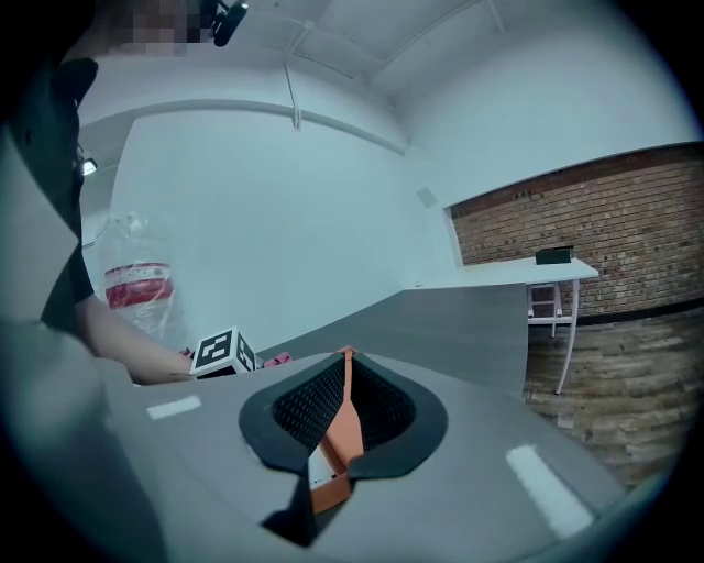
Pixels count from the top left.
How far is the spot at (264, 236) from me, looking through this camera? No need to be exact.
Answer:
Around 70 cm.
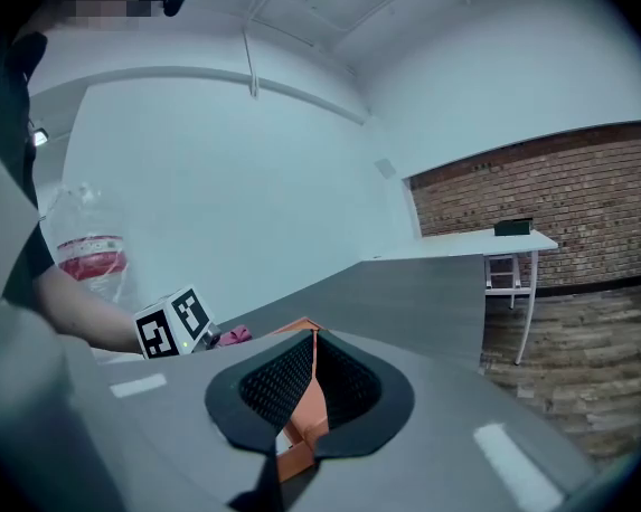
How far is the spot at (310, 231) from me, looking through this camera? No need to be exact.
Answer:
Around 97 cm.
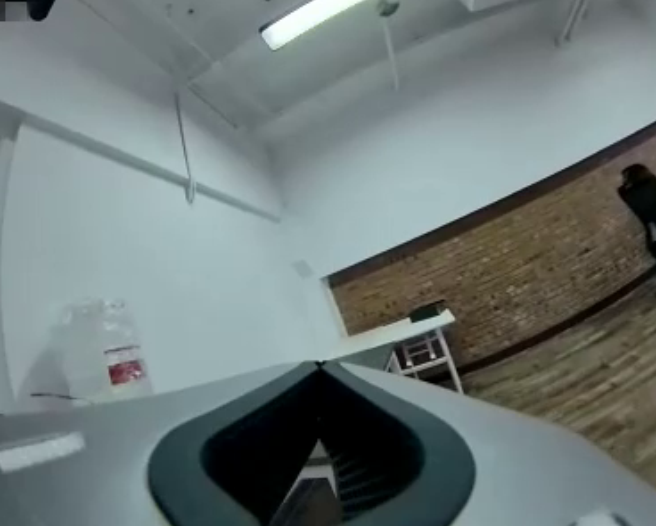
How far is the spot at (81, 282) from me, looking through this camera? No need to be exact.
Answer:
Around 82 cm.
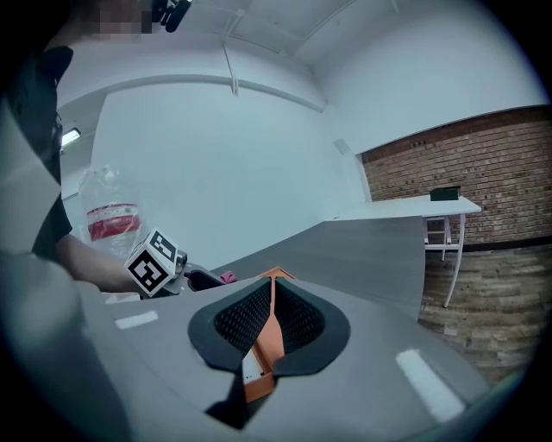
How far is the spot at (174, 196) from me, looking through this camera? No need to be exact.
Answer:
Around 59 cm.
